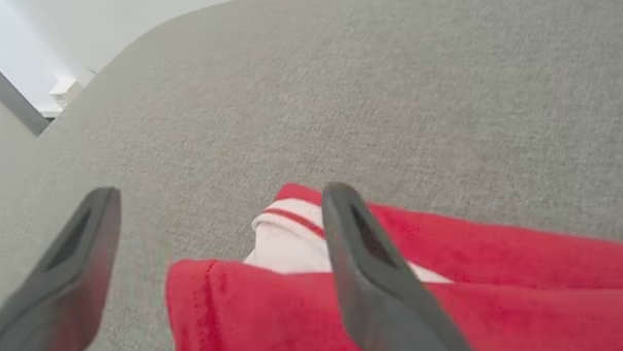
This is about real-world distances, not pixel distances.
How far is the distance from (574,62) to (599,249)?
0.11 meters

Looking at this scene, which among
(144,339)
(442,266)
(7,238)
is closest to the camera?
(442,266)

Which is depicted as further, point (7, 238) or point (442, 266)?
point (7, 238)

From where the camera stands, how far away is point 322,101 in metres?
0.32

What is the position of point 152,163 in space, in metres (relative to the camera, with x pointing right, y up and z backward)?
(-0.117, 0.009, -0.361)

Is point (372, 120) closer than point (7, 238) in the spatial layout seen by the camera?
Yes

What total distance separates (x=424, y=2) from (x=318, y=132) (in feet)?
0.44

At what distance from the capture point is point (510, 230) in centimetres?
19.4

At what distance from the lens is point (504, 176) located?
214mm

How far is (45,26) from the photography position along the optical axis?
0.95m

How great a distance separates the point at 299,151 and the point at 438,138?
0.08 meters

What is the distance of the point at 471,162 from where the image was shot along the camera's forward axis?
0.23m

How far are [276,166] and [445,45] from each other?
0.12 m

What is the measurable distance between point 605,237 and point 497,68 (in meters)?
0.12

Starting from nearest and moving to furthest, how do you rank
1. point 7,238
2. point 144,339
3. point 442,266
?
1. point 442,266
2. point 144,339
3. point 7,238

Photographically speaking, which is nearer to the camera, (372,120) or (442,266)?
(442,266)

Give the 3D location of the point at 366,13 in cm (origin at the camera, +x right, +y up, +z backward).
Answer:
(3.8, 11.9, -38.8)

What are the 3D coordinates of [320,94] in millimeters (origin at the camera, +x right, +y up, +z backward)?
(5, 51, -327)

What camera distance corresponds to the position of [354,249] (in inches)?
3.66

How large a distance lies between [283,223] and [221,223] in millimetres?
69

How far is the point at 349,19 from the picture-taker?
1.295 feet

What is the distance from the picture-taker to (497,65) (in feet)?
0.88

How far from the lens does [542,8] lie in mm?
293
